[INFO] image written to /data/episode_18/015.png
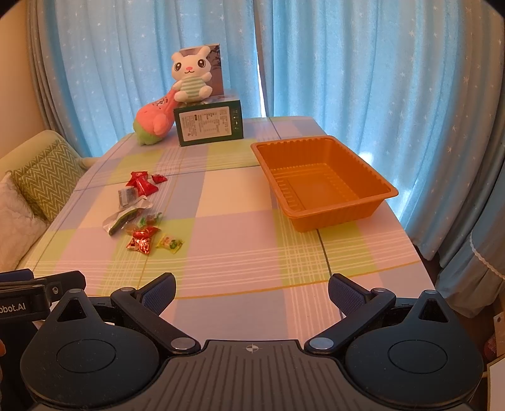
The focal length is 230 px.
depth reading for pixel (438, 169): 89 cm
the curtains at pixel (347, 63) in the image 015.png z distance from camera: 72 cm
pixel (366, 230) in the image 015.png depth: 38 cm
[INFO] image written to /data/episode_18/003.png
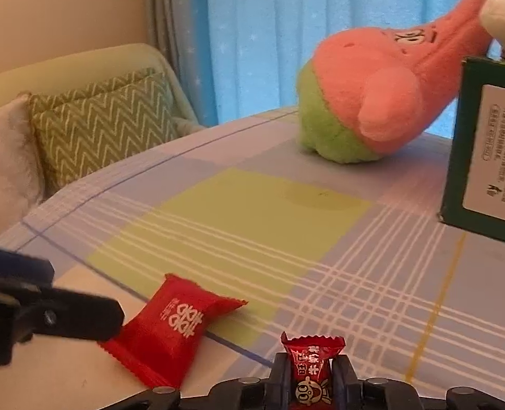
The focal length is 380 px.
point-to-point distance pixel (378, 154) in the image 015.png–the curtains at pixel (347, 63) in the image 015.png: 43 cm
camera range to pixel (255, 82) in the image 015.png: 81 cm
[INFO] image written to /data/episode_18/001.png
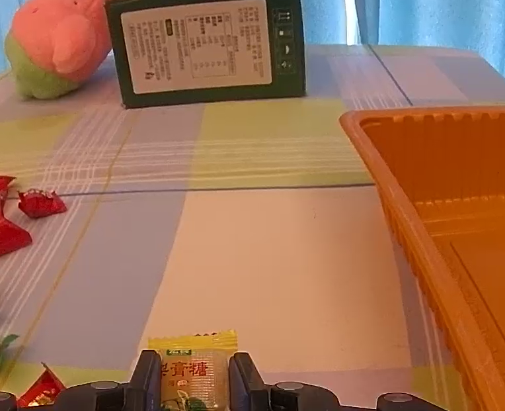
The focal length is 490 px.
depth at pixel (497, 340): 24 cm
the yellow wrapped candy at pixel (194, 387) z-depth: 13 cm
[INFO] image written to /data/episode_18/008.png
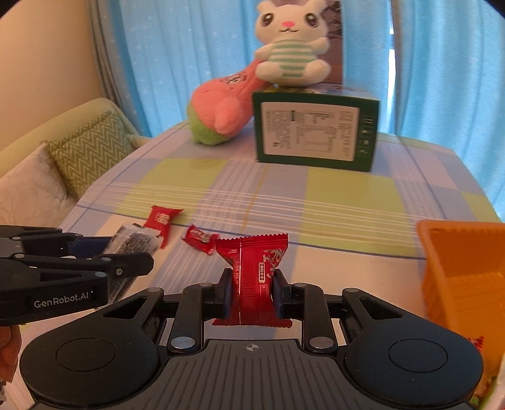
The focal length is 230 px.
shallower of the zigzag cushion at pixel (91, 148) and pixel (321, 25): Pixel (321, 25)
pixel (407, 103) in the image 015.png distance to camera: 73 cm
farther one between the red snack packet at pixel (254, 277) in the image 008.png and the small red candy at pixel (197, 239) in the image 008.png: The small red candy
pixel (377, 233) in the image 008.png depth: 26 cm
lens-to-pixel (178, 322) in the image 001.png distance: 27 cm
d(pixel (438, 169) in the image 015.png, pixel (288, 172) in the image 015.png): 93 cm
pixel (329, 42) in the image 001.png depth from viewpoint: 74 cm
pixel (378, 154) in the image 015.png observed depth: 94 cm
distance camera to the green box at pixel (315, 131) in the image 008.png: 35 cm
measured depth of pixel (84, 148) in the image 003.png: 94 cm
